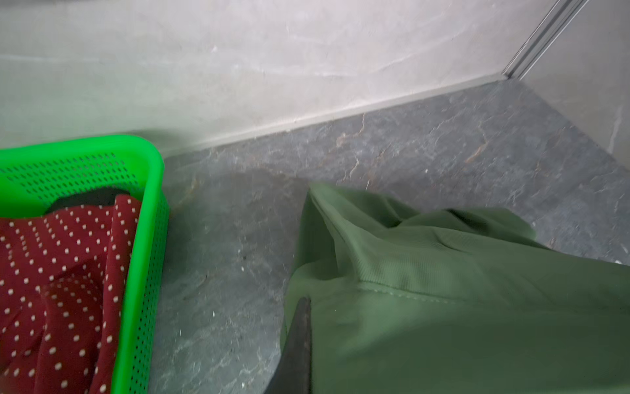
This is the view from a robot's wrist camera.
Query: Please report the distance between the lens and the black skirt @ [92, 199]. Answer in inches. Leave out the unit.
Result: 11.6
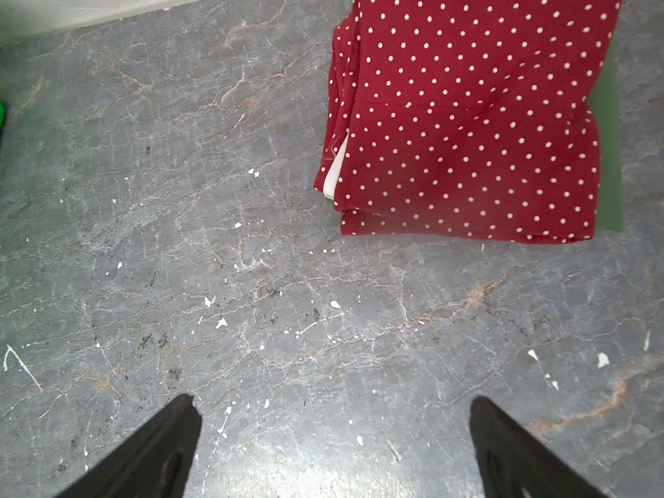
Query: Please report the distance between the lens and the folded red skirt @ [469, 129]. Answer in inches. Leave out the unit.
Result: 7.7
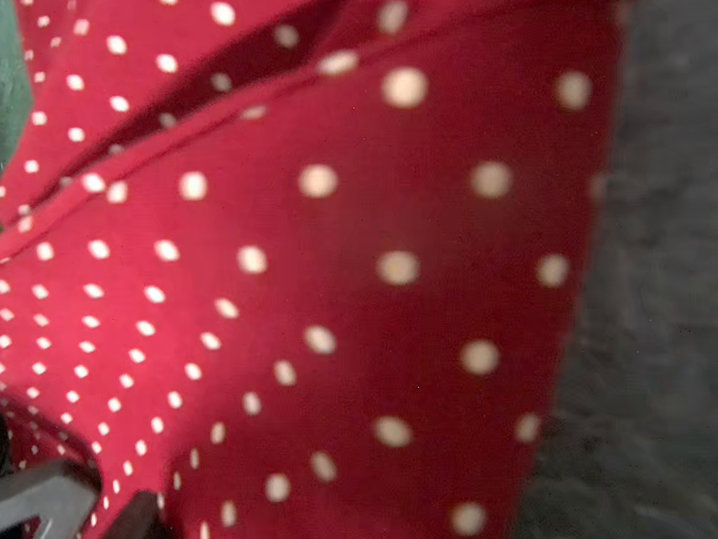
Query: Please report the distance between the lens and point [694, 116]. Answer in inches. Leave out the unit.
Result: 2.4
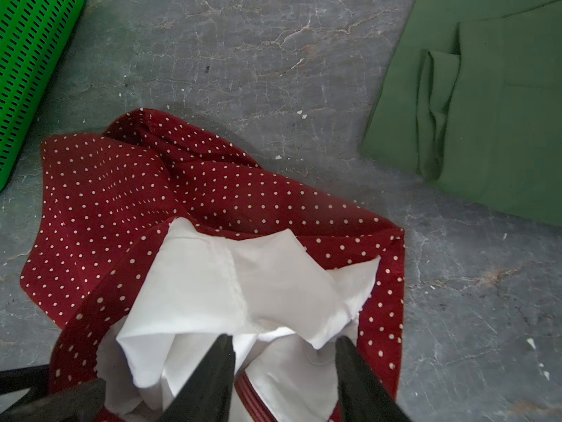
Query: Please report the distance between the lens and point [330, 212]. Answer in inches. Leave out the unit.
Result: 8.7
